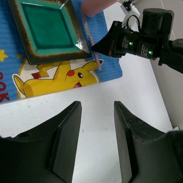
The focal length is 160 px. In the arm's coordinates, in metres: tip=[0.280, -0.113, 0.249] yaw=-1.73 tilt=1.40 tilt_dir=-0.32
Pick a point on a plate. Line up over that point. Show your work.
Plate: pixel (48, 23)
Spot straight below the gripper: (12, 134)
Gap right in the image ≈ 0.021 m
Gap up in the image ≈ 0.290 m
Image right, in the arm's axes = (cos(yaw), sin(yaw)) = (cos(-1.73), sin(-1.73)) = (-0.159, -0.987)
Image up, in the arm's axes = (-sin(yaw), cos(yaw)) = (0.987, -0.159)
Move = gap right × image right + gap up × image up = 0.021 × (-0.159, -0.987) + 0.290 × (0.987, -0.159) = (0.283, -0.067) m
Target = tip + move = (0.280, -0.113) + (0.283, -0.067) = (0.563, -0.180) m
Distance to move = √(0.283² + (-0.067)²) = 0.291 m
Lined up to begin with (within 0.02 m)? 0.291 ≥ 0.02, so no
